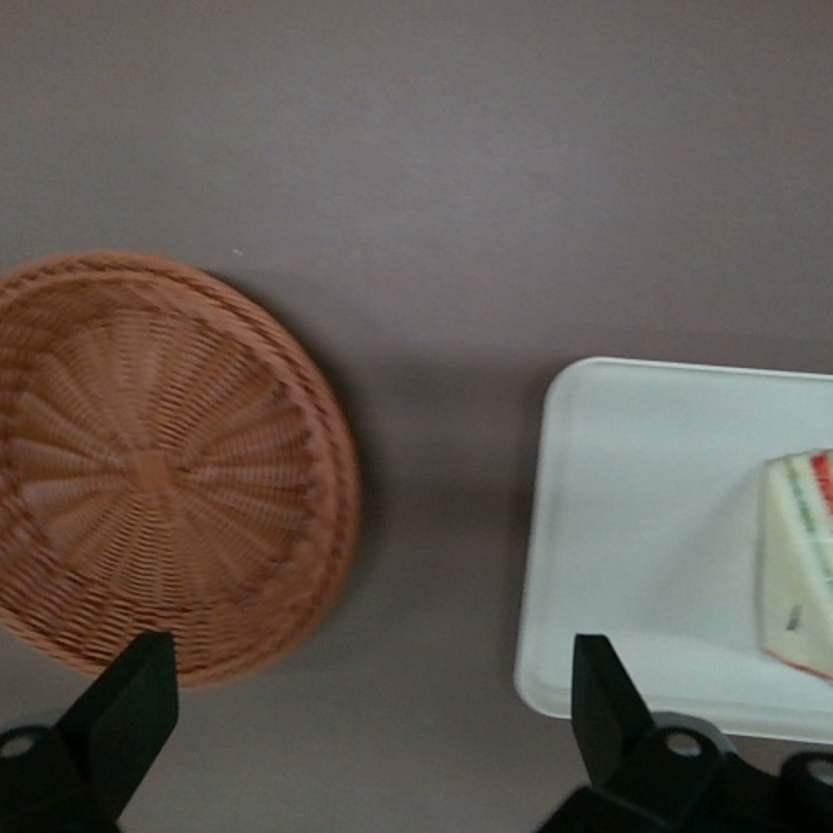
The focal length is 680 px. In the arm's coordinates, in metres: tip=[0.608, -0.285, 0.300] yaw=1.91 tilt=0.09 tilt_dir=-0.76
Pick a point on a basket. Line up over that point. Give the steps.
Basket: pixel (131, 460)
Spot straight below the gripper: (446, 411)
Offset right in the picture ~ -0.218 m
Offset up in the picture ~ -0.033 m
Picture right, in the arm's axes = (cos(yaw), sin(yaw)) = (cos(1.91), sin(1.91)) = (-0.333, 0.943)
Picture up, in the arm's axes = (-sin(yaw), cos(yaw)) = (-0.943, -0.333)
Move = offset right * picture right + offset up * picture up = -0.218 * (-0.333, 0.943) + (-0.033) * (-0.943, -0.333) = (0.104, -0.195) m
Target = tip + move = (0.608, -0.285) + (0.104, -0.195) = (0.712, -0.480) m
Length of the move = sqrt(0.104**2 + (-0.195)**2) = 0.221 m
Lined up to begin with (within 0.02 m)? 0.221 >= 0.02, so no
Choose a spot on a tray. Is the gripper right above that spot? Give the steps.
Tray: pixel (632, 521)
Spot straight below the gripper: (446, 411)
Offset right in the picture ~ 0.128 m
Offset up in the picture ~ -0.076 m
Picture right, in the arm's axes = (cos(yaw), sin(yaw)) = (cos(1.91), sin(1.91)) = (-0.333, 0.943)
Picture up, in the arm's axes = (-sin(yaw), cos(yaw)) = (-0.943, -0.333)
Move = offset right * picture right + offset up * picture up = 0.128 * (-0.333, 0.943) + (-0.076) * (-0.943, -0.333) = (0.029, 0.146) m
Target = tip + move = (0.608, -0.285) + (0.029, 0.146) = (0.637, -0.139) m
Length of the move = sqrt(0.029**2 + 0.146**2) = 0.149 m
Lined up (within 0.02 m)? 0.149 >= 0.02, so no
